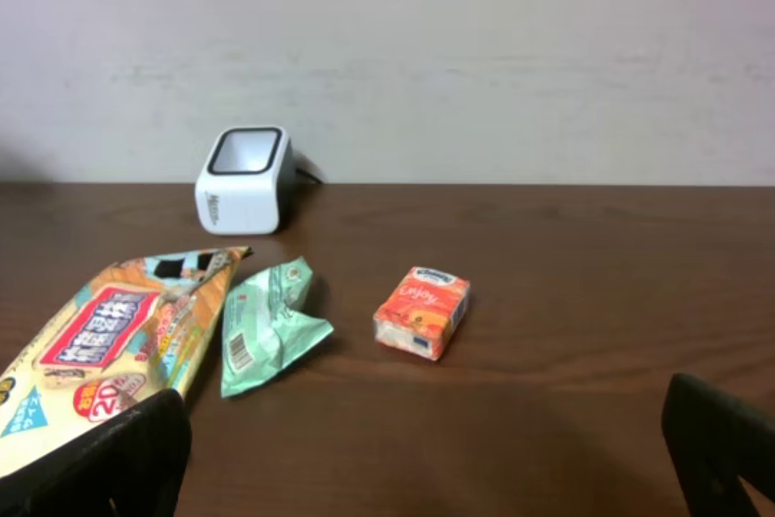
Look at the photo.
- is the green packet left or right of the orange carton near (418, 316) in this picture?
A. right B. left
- B
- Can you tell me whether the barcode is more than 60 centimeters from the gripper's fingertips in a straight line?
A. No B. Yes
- A
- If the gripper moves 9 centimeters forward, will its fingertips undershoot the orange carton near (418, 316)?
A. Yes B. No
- A
